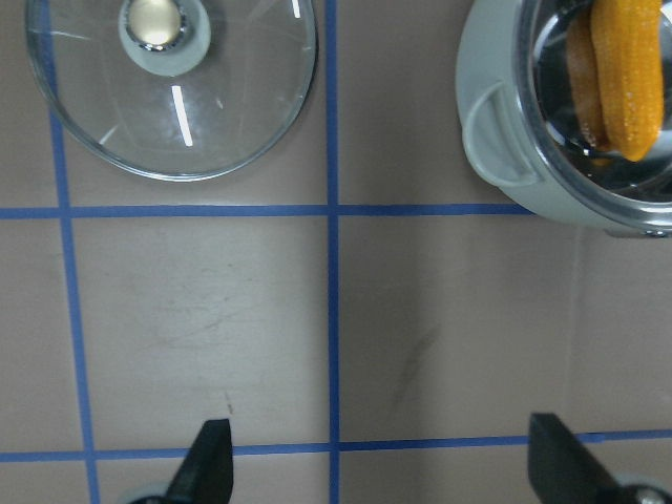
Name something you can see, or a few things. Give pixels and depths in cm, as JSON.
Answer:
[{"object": "pot", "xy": [494, 138], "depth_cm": 34.5}, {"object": "lid", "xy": [211, 117], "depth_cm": 42.9}]

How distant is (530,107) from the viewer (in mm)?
313

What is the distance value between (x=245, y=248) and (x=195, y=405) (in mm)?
165

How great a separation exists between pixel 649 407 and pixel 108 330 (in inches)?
21.70

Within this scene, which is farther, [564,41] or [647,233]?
[564,41]

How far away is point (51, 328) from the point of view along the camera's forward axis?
45.3 cm

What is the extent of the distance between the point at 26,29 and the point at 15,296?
0.766ft

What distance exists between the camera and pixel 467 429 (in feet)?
1.63

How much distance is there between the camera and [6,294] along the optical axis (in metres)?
0.45

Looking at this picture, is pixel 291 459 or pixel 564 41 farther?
pixel 291 459

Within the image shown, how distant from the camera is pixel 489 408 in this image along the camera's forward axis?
0.49 m

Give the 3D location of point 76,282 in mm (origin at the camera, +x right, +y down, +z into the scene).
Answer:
(-244, 29, 447)

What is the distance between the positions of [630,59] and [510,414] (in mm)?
342

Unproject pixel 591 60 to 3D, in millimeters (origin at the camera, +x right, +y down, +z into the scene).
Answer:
(202, -154, 389)

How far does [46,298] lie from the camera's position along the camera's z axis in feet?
1.47

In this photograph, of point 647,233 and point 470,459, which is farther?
point 470,459

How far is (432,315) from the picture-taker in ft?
1.55

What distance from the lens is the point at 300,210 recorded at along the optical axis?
44.8 centimetres
